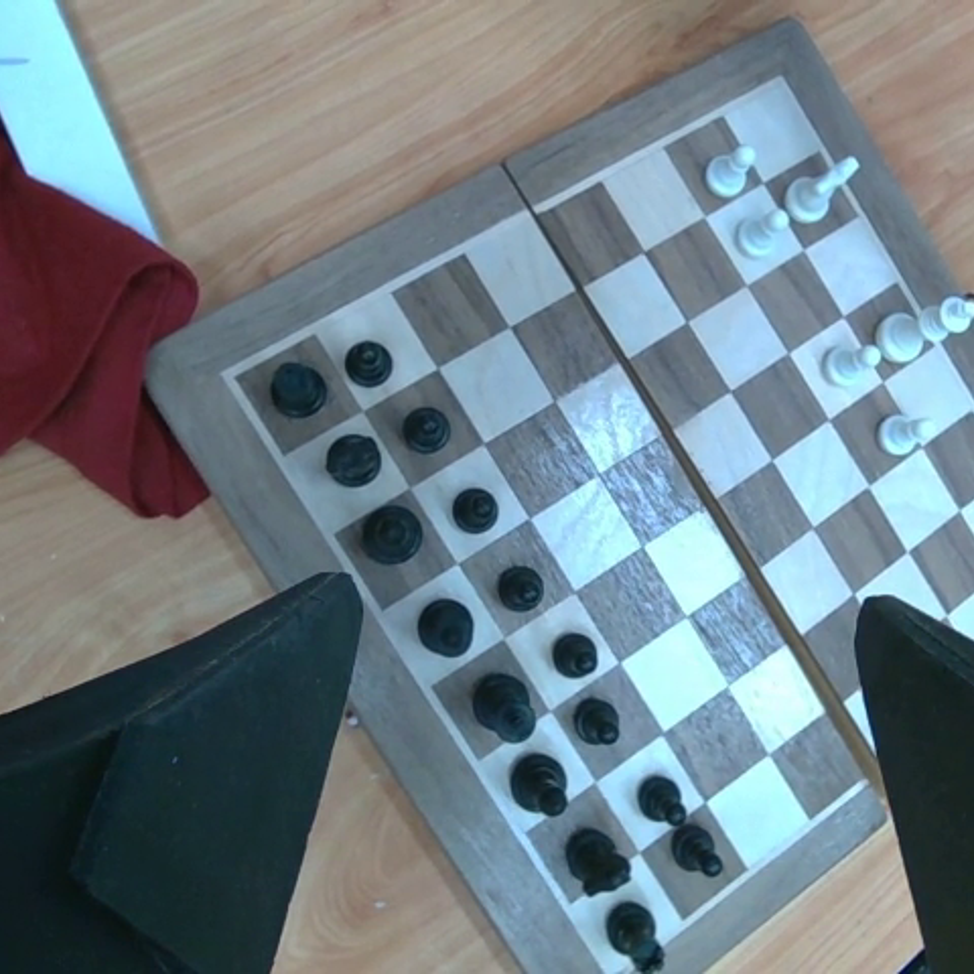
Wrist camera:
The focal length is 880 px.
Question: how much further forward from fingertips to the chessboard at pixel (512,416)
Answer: 139 mm

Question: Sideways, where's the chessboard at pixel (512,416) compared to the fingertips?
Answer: 36 mm left

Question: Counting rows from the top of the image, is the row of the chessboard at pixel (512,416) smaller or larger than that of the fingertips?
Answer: smaller

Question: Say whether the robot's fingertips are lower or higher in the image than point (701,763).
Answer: higher

